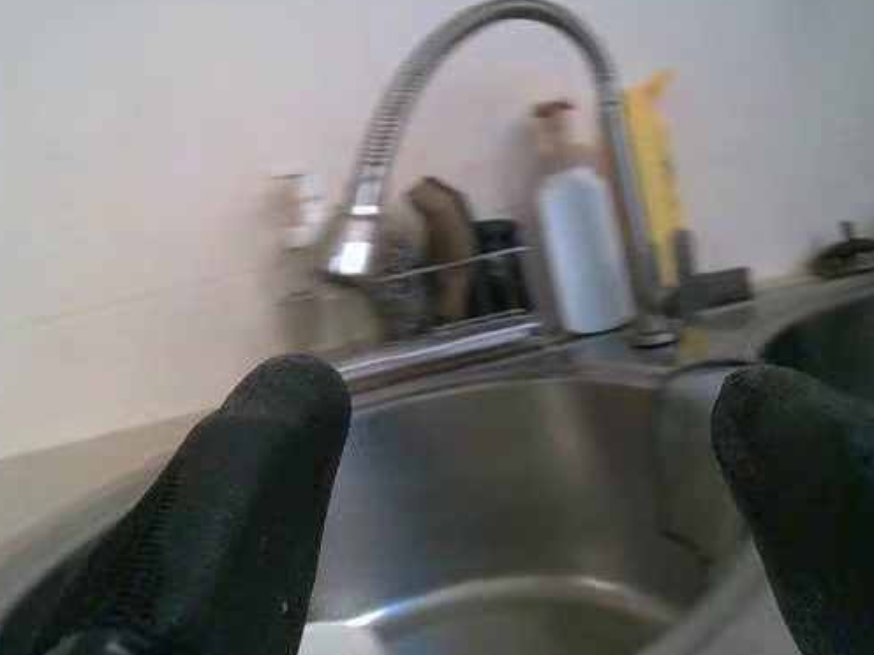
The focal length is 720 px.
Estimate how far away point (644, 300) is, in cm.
53.4
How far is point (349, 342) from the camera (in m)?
0.600
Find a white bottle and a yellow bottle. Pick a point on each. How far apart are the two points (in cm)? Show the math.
White bottle: at (575, 196), depth ≈ 57.6 cm
Yellow bottle: at (649, 131), depth ≈ 59.1 cm
Difference across the image ≈ 8.4 cm
Depth difference = 59.1 - 57.6 = 1.5 cm
Distance = √(difference across the image² + depth difference²) = √(8.4² + 1.5²) = 8.5 cm
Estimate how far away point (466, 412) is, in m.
0.546
